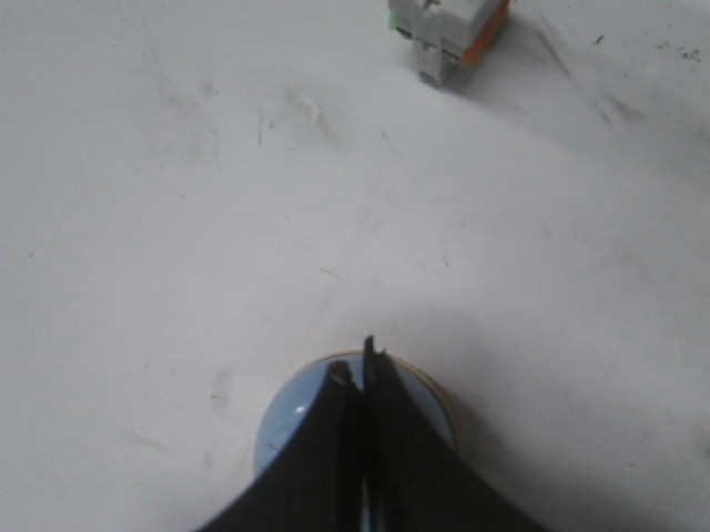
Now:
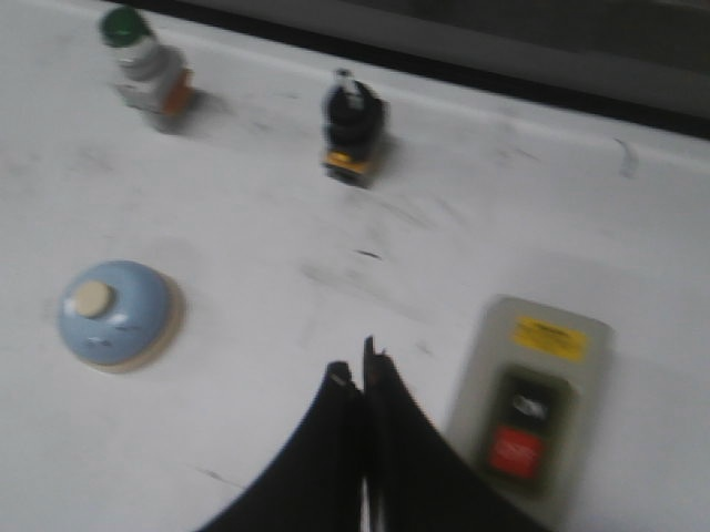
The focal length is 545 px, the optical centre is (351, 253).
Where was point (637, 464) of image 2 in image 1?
out of view
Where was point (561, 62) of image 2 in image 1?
out of view
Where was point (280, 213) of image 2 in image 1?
[647, 293]
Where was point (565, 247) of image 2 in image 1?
out of view
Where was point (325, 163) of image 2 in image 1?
out of view
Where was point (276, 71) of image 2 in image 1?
out of view
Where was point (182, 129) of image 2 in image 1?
[471, 85]
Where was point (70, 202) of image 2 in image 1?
[264, 185]
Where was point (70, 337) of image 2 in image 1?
hidden
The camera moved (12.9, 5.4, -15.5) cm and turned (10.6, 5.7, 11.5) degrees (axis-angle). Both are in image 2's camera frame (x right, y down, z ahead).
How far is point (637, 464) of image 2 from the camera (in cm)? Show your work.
Match in image 1: out of view, so can't triangulate
Depth ≈ 27.3 cm
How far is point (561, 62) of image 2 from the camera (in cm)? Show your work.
Match in image 1: out of view, so can't triangulate
Depth ≈ 33.0 cm
